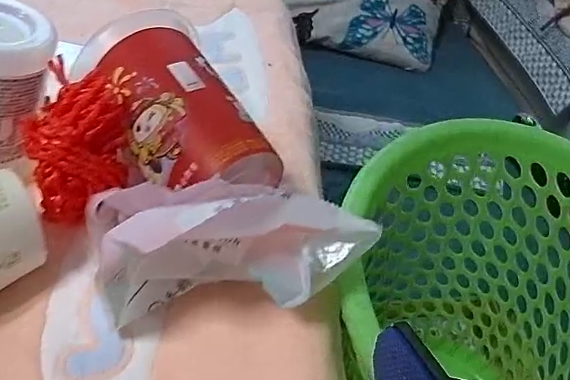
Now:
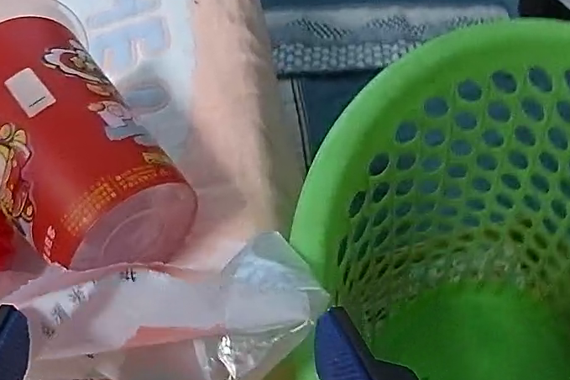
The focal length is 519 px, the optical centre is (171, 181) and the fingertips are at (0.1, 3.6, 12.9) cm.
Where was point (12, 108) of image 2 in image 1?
[172, 83]
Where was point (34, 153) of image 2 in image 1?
[188, 114]
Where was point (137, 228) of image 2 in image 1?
[250, 178]
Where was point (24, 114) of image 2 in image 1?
[182, 89]
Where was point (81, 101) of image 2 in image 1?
[220, 92]
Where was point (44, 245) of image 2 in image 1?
[182, 177]
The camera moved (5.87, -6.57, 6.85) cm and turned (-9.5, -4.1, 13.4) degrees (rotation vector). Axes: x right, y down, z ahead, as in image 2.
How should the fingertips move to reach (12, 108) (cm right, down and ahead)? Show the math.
In image 1: (172, 83)
Lens distortion: small
Corrected for the turn = (172, 83) rotated by (9.5, 4.1, -13.4) degrees = (176, -11)
Disparity in x = 176 - 12 = 164 px
Pixels from centre = 176 - 171 = 5 px
Depth = (focal length * move right - pixels from centre * move ahead) / disparity = (519 * 5.87 - 5 * 6.85) / 164 = (3046.53 - 34.25) / 164 = 3012.28 / 164 = 18.4 cm
Right of the camera: about -5.9 cm
Down from the camera: about -2.7 cm
From the fingertips = (right, down, depth) - fingertips = (-5.9, -2.7, 18.4) - (0.1, 3.6, 12.9) = (-6.0, -6.3, 5.5) cm
Between the fingers? no
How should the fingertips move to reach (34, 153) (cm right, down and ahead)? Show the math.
In image 1: (188, 114)
Lens distortion: small
Corrected for the turn = (188, 114) rotated by (9.5, 4.1, -13.4) degrees = (199, 17)
Disparity in x = 199 - 34 = 165 px
Pixels from centre = 199 - 171 = 28 px
Depth = (focal length * move right - pixels from centre * move ahead) / disparity = (519 * 5.87 - 28 * 6.85) / 165 = (3046.53 - 191.8) / 165 = 2854.73 / 165 = 17.3 cm
Right of the camera = (x - centre x) * depth / focal length = (34 - 171) * 17.3 / 519 = -4.6 cm
Down from the camera = (y - centre y) * depth / focal length = (153 - 181) * 17.3 / 519 = -0.9 cm
From the fingertips = (right, down, depth) - fingertips = (-4.6, -0.9, 17.3) - (0.1, 3.6, 12.9) = (-4.7, -4.5, 4.4) cm
Between the fingers? no
